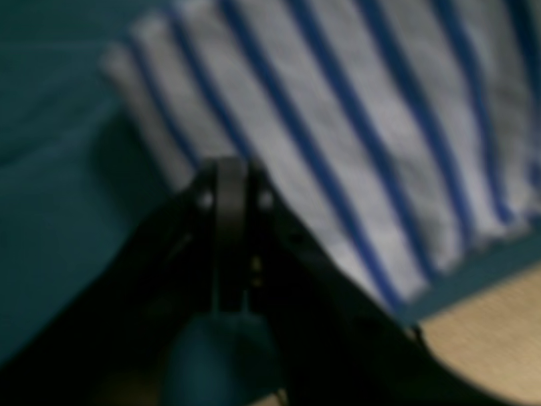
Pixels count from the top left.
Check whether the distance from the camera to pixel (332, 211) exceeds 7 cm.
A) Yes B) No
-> A
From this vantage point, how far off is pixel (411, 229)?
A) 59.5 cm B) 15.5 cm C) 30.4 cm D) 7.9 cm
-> B
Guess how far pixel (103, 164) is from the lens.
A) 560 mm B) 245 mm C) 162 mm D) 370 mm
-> C
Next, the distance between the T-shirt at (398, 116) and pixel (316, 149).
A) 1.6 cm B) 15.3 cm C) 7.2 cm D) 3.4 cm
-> D
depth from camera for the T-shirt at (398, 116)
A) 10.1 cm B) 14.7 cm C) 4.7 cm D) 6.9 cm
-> B
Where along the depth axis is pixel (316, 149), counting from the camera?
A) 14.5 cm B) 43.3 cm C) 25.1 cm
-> A
